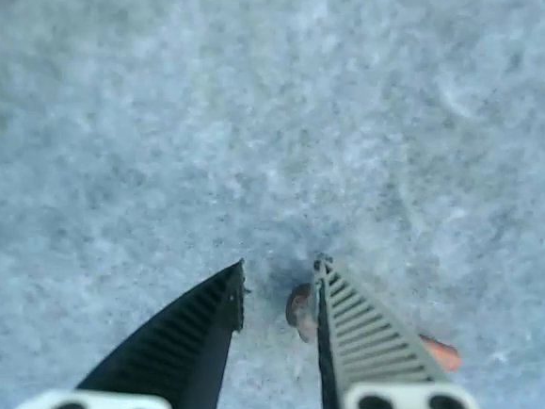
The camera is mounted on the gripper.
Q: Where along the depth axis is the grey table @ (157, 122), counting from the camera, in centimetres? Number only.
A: 11.0
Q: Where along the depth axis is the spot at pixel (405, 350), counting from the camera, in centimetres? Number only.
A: 8.9
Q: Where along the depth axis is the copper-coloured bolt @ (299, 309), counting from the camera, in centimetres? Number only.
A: 14.1
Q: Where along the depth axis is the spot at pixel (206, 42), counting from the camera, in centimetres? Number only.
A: 9.9
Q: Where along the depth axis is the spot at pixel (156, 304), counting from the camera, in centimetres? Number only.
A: 14.7
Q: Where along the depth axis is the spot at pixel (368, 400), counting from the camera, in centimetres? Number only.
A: 7.5
